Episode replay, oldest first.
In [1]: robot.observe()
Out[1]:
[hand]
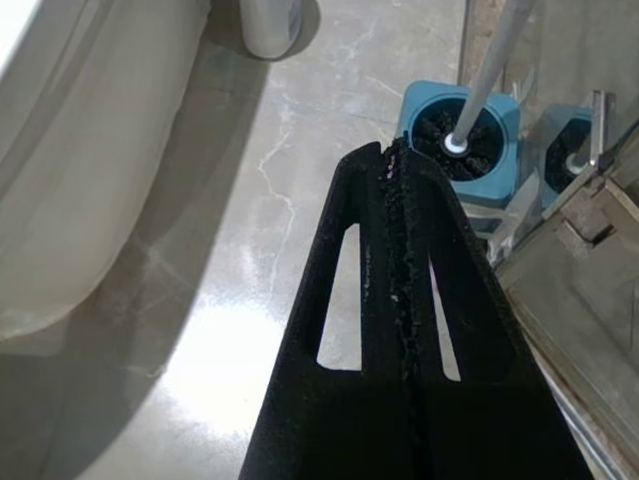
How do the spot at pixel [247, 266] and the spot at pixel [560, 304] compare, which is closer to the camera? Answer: the spot at pixel [560, 304]
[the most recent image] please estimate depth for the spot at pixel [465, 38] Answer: around 0.809 metres
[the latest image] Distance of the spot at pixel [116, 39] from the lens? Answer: around 0.557 metres
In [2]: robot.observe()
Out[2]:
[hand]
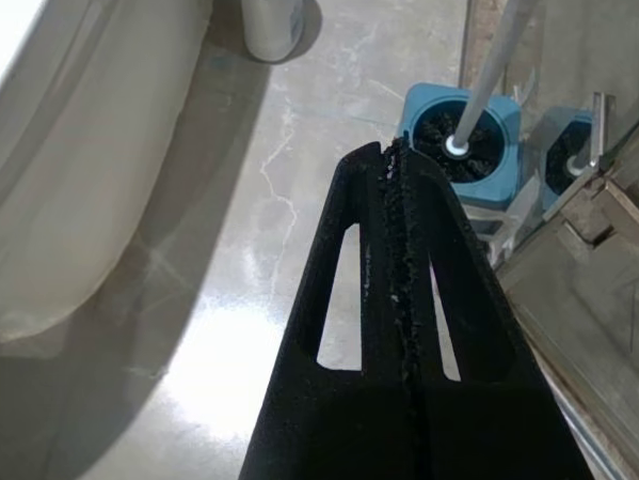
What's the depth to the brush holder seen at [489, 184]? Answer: around 0.577 metres
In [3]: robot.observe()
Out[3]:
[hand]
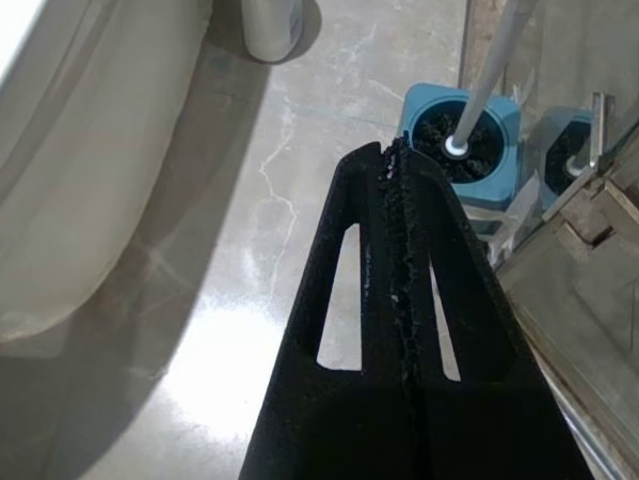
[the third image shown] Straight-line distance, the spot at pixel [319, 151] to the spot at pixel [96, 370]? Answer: around 0.319 metres
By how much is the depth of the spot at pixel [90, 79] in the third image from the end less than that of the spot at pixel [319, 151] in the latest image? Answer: 0.229 metres
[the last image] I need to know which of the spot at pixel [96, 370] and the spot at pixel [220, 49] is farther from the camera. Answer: the spot at pixel [220, 49]
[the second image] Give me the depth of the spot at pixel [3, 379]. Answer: around 0.672 metres
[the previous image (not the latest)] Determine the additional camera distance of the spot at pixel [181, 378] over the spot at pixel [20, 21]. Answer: around 0.326 metres
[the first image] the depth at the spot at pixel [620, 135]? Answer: around 0.382 metres
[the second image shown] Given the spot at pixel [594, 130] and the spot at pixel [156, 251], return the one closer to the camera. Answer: the spot at pixel [594, 130]
